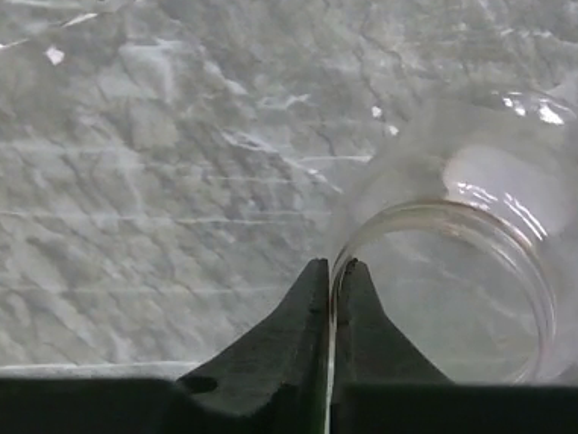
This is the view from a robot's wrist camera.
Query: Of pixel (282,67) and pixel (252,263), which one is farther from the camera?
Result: pixel (252,263)
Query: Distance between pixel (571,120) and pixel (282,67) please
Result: 122 mm
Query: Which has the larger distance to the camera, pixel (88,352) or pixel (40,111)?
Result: pixel (88,352)
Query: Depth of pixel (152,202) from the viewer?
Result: 251 mm
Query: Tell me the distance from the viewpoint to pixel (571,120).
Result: 238 mm
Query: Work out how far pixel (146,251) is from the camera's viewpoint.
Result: 260 mm
